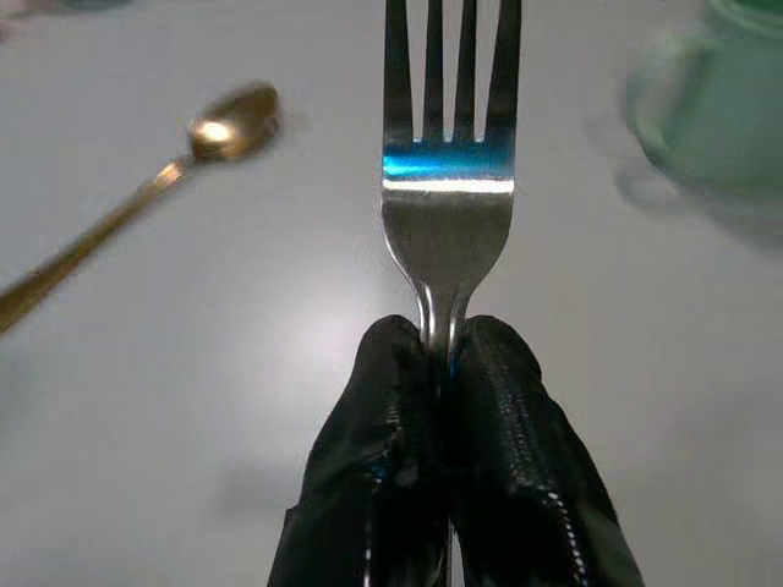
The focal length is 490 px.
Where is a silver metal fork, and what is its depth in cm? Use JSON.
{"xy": [447, 188], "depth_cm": 10.7}
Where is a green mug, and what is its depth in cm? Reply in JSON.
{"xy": [705, 122], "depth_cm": 24.1}
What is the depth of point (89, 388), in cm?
17.8
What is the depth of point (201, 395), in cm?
17.9
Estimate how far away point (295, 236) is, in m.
0.231
